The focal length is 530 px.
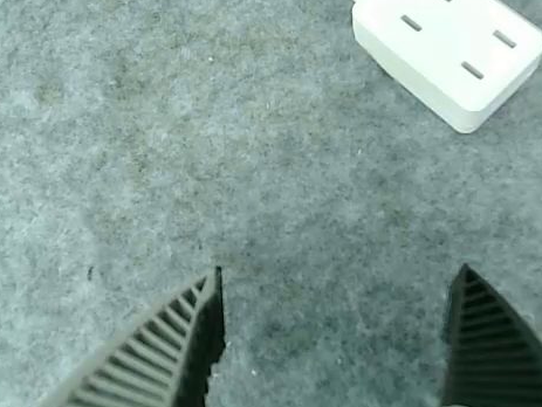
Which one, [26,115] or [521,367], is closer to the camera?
[521,367]

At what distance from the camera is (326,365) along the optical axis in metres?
0.15

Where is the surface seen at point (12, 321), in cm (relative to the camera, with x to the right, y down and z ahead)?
(-7.9, 3.6, 16.4)

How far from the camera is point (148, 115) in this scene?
0.17 meters

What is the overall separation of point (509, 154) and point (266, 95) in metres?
0.07

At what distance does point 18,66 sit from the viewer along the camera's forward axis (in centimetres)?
17.2

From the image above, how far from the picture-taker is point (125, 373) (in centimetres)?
9.1

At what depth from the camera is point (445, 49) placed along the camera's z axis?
5.64 inches

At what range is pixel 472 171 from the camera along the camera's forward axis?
0.15 metres

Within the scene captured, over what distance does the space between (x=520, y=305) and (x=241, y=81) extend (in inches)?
4.01

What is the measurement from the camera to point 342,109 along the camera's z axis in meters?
0.16

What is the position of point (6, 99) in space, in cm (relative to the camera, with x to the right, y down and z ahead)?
(-8.5, -3.3, 17.2)

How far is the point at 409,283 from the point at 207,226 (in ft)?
0.20

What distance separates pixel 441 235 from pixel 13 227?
0.13m

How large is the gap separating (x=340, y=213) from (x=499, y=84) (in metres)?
0.06

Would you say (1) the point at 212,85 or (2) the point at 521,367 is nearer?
(2) the point at 521,367

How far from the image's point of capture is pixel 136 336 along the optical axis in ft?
0.33

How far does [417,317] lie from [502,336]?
2.24 inches

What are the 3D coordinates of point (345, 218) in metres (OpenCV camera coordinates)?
(0.022, 0.004, 0.155)

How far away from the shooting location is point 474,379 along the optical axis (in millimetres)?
84
